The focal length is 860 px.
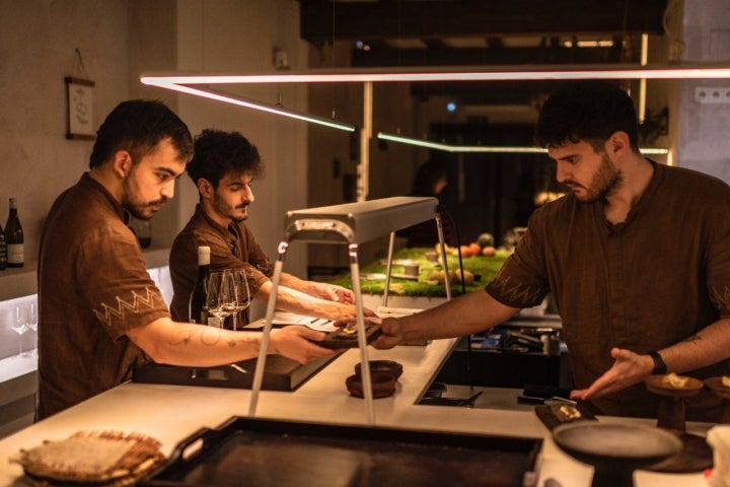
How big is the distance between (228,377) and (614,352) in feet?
3.76

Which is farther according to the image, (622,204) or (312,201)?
(312,201)

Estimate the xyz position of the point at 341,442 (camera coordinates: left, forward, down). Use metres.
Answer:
(0.05, 1.88, 0.44)

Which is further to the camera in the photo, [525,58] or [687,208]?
[525,58]

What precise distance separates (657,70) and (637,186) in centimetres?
39

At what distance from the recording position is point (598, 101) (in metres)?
2.65

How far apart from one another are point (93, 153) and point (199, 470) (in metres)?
1.26

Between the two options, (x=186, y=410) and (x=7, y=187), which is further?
(x=7, y=187)

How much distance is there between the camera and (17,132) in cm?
502

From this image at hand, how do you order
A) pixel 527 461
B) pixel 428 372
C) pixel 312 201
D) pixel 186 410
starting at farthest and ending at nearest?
pixel 312 201 > pixel 428 372 > pixel 186 410 > pixel 527 461

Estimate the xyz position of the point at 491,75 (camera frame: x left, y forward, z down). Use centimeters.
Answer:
(-38, 259, -50)

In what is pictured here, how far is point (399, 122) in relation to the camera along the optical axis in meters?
14.2

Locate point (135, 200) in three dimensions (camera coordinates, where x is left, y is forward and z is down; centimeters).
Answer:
(69, 260, -13)

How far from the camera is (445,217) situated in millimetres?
4254

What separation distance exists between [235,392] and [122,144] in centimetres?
82

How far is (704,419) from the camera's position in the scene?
260cm

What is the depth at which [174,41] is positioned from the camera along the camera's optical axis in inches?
243

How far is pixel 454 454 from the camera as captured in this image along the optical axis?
182cm

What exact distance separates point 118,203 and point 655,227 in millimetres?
1636

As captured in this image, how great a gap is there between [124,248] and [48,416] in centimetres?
59

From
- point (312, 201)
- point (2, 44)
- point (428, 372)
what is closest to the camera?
point (428, 372)

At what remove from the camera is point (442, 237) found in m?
3.62

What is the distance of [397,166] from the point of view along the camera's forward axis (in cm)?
1492
